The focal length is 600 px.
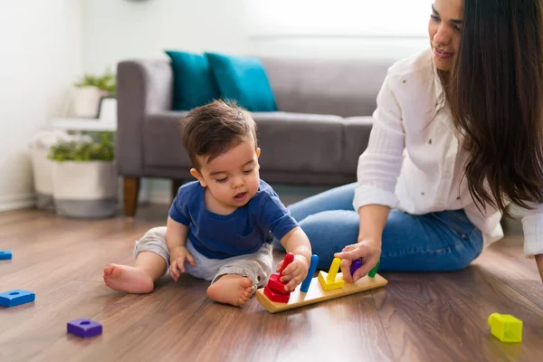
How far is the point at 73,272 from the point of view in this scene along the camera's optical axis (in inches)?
56.3

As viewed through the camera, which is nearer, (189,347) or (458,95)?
(189,347)

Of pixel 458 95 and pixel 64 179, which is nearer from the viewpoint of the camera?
pixel 458 95

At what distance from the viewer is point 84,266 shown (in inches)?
59.4

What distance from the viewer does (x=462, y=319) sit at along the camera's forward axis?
3.73 feet

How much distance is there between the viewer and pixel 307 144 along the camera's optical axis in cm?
241

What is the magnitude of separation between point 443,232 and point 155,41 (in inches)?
86.8

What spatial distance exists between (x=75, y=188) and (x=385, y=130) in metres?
1.51

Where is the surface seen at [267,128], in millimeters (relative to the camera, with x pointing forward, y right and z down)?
(2400, -16, -209)

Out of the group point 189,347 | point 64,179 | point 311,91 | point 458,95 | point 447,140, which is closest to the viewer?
point 189,347

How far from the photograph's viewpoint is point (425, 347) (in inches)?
37.6

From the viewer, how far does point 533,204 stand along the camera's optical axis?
1234 millimetres

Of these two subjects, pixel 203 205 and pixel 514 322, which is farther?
pixel 203 205

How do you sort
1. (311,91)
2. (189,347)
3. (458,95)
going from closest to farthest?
(189,347) < (458,95) < (311,91)

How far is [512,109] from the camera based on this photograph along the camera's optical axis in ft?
3.76

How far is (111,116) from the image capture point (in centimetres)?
293

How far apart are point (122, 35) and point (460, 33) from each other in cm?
248

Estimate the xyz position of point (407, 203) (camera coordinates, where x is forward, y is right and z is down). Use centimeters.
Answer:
(162, 37, 6)

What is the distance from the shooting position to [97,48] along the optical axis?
330cm

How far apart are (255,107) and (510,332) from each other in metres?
1.87

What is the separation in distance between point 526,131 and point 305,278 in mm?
513

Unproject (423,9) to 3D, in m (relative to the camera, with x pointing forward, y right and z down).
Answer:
(3.14, 0.80, -0.90)

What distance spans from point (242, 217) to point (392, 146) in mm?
447
